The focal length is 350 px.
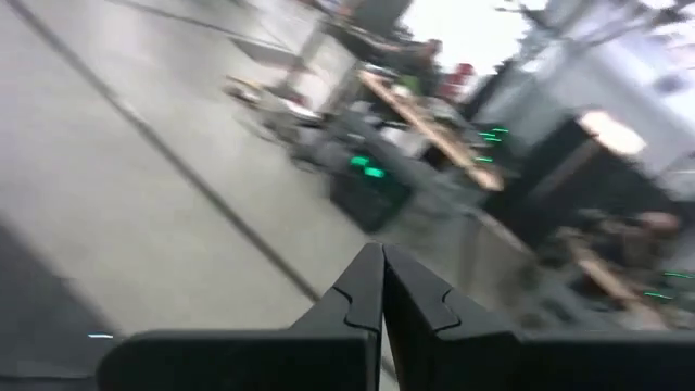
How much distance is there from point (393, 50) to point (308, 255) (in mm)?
1797

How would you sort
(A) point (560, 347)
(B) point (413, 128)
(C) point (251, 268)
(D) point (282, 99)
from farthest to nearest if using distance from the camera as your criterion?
(D) point (282, 99) > (B) point (413, 128) > (C) point (251, 268) > (A) point (560, 347)

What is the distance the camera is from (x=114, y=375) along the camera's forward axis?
36 mm

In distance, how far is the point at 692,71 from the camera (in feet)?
10.119

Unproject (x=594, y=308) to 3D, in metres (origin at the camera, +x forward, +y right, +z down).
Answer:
(2.649, 1.887, 0.848)

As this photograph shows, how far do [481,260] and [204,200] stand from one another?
252.6 centimetres

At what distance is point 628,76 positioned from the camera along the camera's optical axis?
10.639 ft

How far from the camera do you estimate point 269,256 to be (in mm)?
1767

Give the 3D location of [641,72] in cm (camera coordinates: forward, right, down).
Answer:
(320.7, 271.5, -115.8)

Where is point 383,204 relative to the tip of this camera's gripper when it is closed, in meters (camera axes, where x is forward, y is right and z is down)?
(2.244, 0.236, 0.028)

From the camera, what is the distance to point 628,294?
94.63 inches

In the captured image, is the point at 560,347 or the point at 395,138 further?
the point at 395,138

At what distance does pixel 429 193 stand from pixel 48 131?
2046mm

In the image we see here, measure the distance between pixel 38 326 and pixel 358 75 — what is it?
2.376 meters

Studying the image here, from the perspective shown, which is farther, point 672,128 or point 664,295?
point 672,128

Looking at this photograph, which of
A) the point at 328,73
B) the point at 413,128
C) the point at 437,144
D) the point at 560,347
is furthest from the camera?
the point at 328,73

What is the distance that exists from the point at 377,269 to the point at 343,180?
7.679ft

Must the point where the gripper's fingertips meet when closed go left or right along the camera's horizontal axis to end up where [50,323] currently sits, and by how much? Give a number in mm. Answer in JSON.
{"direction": "left", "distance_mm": 521}

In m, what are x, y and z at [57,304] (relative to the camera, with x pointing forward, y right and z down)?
(0.624, -0.521, 0.192)

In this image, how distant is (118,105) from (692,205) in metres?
4.554

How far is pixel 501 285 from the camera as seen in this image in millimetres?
3089

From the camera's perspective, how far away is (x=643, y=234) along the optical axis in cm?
293.5

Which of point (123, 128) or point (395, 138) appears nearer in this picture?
point (123, 128)

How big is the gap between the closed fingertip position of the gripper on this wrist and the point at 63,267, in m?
1.434

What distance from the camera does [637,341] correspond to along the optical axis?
0.035 meters

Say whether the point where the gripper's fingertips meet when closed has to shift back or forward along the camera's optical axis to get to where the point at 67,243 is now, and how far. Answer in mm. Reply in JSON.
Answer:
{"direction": "forward", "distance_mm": 1113}

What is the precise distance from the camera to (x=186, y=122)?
2161 mm
